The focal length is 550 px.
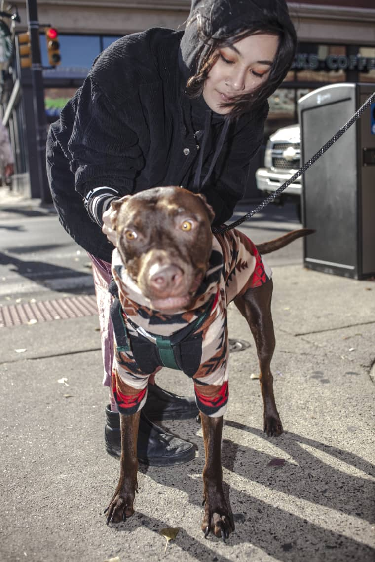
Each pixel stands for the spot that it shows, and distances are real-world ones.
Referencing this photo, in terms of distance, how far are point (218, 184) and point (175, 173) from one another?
0.99 ft

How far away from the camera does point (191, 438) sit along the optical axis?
2836 mm

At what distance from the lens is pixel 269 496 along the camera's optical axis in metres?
2.27

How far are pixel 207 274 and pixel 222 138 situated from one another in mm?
819

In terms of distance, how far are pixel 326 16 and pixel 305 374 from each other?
59.2ft

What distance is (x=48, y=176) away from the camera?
2.76 metres

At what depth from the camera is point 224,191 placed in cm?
267

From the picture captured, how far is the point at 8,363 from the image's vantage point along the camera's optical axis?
383cm

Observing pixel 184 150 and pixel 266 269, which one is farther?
pixel 266 269

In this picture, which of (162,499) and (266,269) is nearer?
(162,499)

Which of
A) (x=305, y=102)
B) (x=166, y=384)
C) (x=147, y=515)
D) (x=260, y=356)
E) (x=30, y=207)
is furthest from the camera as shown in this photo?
(x=30, y=207)

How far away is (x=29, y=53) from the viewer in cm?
1473

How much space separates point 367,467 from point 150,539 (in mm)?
1014

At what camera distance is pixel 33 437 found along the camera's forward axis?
2809 mm

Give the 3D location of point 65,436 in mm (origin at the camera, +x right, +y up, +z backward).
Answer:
(-622, -797, -2816)

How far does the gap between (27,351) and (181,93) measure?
2464mm

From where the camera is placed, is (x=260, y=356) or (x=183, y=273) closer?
(x=183, y=273)

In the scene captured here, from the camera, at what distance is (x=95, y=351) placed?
402 centimetres

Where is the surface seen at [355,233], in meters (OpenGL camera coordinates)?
(1.73, 0.48, -5.66)

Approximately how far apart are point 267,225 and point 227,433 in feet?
26.8

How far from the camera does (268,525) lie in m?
2.09

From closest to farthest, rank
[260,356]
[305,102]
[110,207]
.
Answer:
[110,207]
[260,356]
[305,102]

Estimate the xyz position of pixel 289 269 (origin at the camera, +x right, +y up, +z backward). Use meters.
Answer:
(1.20, 0.14, -6.50)
